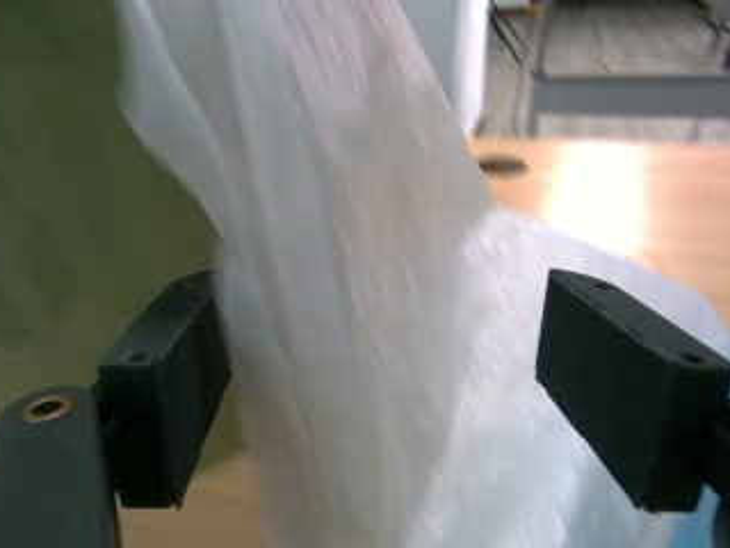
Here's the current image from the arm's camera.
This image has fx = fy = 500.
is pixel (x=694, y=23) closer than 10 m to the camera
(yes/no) yes
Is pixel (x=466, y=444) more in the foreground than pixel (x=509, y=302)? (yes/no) yes
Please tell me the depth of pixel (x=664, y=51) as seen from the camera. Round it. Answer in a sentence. Its depth is about 3.29 m.
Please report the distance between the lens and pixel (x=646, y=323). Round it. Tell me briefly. 0.08 m from the camera.
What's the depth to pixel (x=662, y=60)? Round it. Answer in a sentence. That's 3.13 m.
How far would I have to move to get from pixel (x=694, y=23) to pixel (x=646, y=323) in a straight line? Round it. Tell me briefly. 4.88 m or so.
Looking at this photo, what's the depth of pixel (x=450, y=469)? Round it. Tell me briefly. Close to 0.20 m.
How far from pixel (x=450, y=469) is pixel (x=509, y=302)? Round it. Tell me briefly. Roughly 0.11 m in a straight line.
